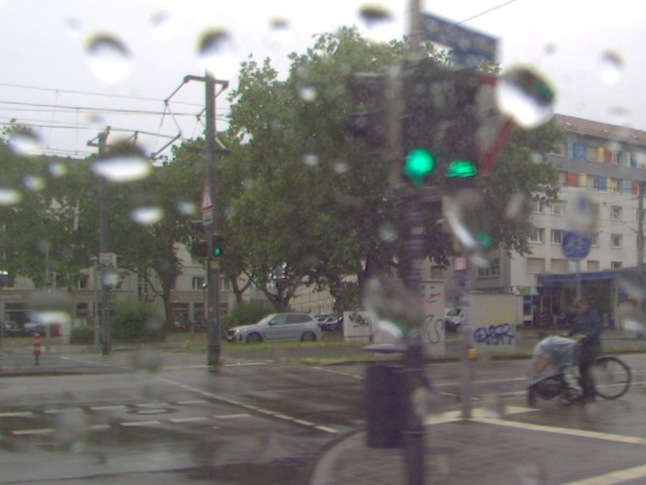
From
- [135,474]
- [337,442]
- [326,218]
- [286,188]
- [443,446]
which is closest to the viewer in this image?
[135,474]

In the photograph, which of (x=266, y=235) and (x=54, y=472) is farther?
(x=266, y=235)

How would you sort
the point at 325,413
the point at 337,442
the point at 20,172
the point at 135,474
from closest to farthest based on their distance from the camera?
the point at 135,474 → the point at 337,442 → the point at 325,413 → the point at 20,172

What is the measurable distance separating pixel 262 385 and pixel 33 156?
65.4 metres

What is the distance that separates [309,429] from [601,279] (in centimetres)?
6161

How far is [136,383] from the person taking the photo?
1647cm

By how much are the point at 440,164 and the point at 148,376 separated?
13.4 metres

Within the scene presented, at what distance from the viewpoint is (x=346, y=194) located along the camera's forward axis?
49.3 m

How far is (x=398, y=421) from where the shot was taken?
18.9 ft

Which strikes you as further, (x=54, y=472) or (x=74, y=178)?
(x=74, y=178)

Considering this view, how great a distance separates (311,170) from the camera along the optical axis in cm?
5379

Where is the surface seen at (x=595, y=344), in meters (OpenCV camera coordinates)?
(4.39, 1.55, 12.19)

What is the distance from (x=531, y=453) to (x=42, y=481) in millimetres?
4892

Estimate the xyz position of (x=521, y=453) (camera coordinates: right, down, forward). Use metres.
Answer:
(2.13, 2.16, 8.11)

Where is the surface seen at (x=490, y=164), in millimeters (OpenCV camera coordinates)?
(1272, -572, 5924)

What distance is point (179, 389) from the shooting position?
15218 millimetres

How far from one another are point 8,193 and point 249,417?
61.9 metres

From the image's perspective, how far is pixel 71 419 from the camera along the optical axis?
38.2ft

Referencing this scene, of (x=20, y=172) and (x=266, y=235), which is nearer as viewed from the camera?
(x=266, y=235)

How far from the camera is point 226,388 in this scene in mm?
15510

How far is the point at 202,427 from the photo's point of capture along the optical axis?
1067cm

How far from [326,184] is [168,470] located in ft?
149

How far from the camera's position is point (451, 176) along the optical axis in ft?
19.2
